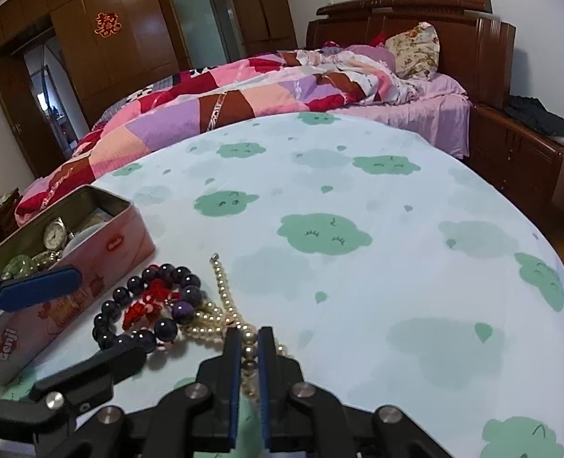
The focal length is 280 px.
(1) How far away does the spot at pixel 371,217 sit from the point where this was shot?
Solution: approx. 216 millimeters
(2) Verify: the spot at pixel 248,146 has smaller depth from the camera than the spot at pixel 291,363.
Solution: no
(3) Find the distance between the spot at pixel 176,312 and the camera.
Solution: approx. 148 millimeters
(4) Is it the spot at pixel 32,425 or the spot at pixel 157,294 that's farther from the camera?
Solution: the spot at pixel 157,294
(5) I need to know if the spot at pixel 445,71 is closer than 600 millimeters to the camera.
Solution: no
